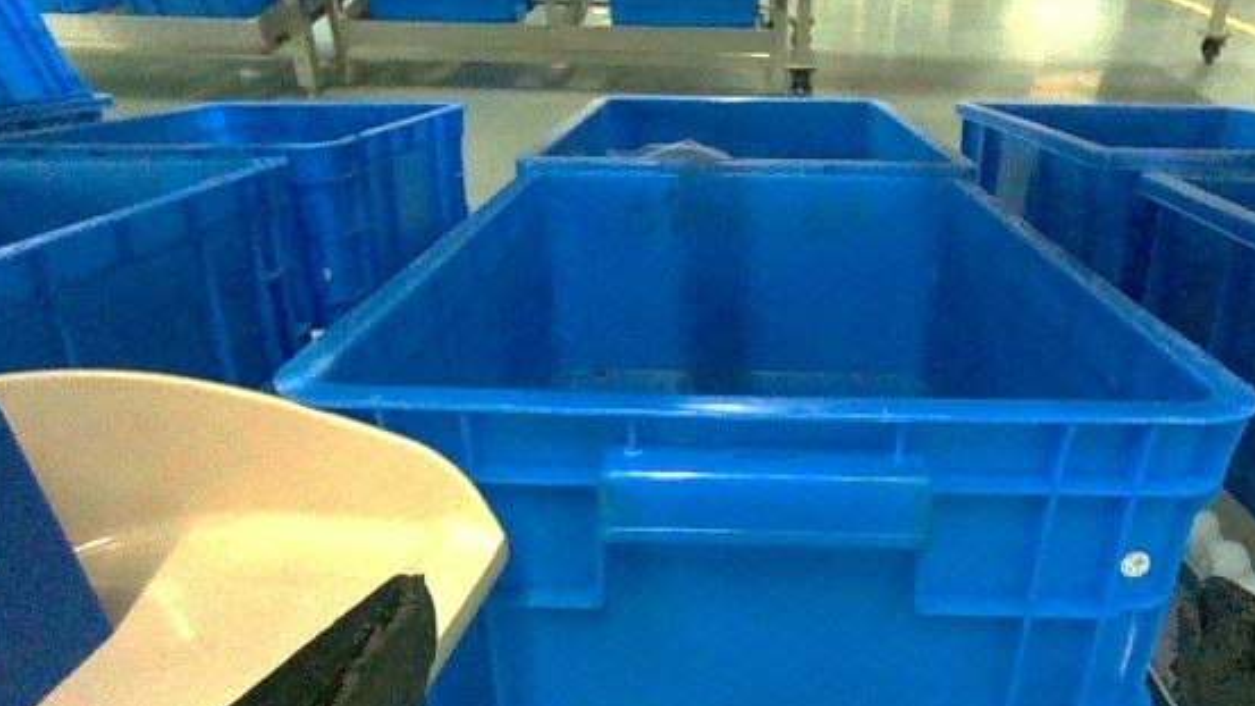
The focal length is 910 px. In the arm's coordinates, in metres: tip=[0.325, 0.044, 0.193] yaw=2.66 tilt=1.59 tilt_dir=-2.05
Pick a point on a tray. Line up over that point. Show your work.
Tray: at (246, 509)
Where the gripper would land: below the picture
Error right in the picture ≈ -0.163 m
Error up in the picture ≈ 0.159 m
Picture right, in the arm's axes = (cos(yaw), sin(yaw)) = (cos(2.66), sin(2.66)) = (-0.886, 0.463)
Picture up, in the arm's axes = (-sin(yaw), cos(yaw)) = (-0.463, -0.886)
Move = error right * picture right + error up * picture up = -0.163 * (-0.886, 0.463) + 0.159 * (-0.463, -0.886) = (0.071, -0.216) m
New position = tip + move = (0.325, 0.044) + (0.071, -0.216) = (0.396, -0.172) m
Length of the move = sqrt(0.071^2 + (-0.216)^2) = 0.227 m
Lined up already (within 0.02 m)? 0.227 >= 0.02, so no
